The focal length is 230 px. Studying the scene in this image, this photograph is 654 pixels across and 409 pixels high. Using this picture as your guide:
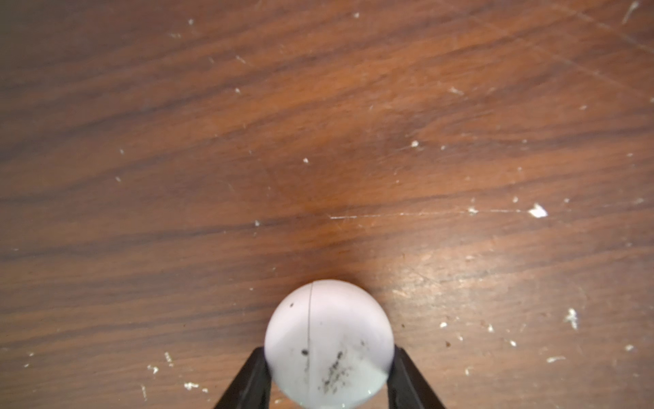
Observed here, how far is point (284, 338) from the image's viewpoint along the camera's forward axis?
0.268 feet

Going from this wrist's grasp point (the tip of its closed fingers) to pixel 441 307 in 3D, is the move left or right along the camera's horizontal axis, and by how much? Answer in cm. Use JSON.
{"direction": "right", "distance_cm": 4.9}

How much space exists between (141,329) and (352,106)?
0.127 metres

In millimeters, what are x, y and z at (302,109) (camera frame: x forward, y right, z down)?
(81, -9, -36)

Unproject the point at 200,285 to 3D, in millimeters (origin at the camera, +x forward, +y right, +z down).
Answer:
(97, -54, 26)

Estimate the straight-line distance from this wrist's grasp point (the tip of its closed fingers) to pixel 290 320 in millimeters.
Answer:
25

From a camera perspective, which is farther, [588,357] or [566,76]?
[588,357]

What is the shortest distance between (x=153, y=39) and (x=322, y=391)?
0.413 ft

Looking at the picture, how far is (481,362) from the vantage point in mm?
105

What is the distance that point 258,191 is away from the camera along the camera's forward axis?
0.088 m

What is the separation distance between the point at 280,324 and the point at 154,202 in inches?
2.60

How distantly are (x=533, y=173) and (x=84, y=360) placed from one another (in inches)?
8.26

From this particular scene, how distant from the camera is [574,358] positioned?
104 mm

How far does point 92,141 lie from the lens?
85mm

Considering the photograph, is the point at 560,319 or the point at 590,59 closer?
the point at 590,59

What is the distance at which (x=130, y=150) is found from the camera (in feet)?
0.279

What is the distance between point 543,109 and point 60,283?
202mm

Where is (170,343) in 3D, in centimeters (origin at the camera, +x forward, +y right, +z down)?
(10.5, -7.2, 5.3)

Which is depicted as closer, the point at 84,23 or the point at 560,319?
the point at 84,23

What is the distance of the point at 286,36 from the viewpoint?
2.97 inches

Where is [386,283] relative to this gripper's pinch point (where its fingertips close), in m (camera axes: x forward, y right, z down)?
(0.000, 0.025, -0.025)

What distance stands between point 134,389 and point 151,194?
94mm

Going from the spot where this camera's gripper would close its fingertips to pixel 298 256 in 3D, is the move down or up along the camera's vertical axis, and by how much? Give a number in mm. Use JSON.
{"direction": "up", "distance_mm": 36}

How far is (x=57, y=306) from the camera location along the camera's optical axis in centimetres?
10.2

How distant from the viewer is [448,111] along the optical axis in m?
0.080
